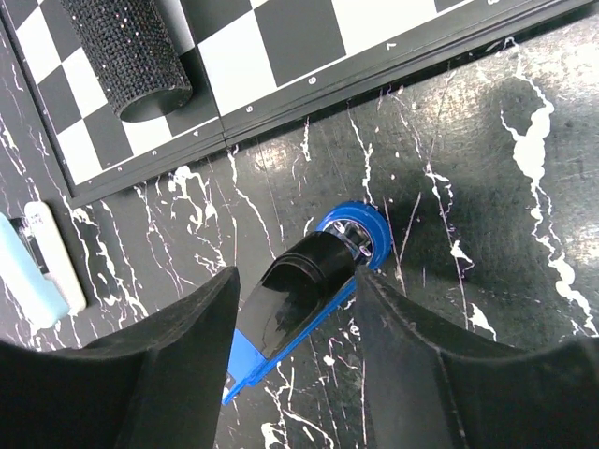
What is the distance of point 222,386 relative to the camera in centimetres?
12.0

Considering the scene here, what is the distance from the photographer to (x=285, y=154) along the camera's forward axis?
0.197 meters

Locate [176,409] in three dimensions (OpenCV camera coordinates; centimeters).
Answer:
(-2.6, 3.9, 7.8)

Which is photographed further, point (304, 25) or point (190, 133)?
point (190, 133)

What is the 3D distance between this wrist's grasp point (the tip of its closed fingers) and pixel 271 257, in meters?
0.072

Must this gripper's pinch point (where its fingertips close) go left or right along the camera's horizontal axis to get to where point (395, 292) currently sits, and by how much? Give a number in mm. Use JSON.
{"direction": "right", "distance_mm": 32}

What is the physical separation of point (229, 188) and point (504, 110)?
0.147 m

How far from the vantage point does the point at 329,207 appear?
193 mm

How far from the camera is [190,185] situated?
236mm

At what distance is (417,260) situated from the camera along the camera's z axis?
178mm

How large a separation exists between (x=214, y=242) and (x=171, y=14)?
0.130 meters

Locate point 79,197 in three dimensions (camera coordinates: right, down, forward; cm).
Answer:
(-15.8, -2.2, 26.0)

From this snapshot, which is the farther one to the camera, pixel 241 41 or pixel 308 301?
pixel 241 41

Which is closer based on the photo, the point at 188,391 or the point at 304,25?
the point at 188,391

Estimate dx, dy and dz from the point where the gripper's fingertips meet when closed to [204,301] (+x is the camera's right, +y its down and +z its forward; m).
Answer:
(-0.026, 0.001, -0.044)

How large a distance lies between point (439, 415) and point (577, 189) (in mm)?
123

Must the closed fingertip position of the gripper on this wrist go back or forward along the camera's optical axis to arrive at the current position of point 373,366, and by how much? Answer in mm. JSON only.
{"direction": "back", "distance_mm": 33}

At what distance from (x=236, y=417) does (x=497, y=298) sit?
21.1 cm

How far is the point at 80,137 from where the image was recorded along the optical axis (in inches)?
9.52

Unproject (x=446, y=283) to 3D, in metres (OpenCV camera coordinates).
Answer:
(0.070, 0.027, 0.175)

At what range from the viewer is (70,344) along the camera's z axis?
0.374m

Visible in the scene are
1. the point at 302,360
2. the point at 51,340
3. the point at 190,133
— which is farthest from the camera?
the point at 51,340

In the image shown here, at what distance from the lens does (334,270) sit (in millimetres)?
142

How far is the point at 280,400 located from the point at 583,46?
248 millimetres

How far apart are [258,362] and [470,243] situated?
0.114 metres

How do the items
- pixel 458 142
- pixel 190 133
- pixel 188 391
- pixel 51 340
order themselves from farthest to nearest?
pixel 51 340
pixel 190 133
pixel 458 142
pixel 188 391

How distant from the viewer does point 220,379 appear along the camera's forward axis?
0.389 feet
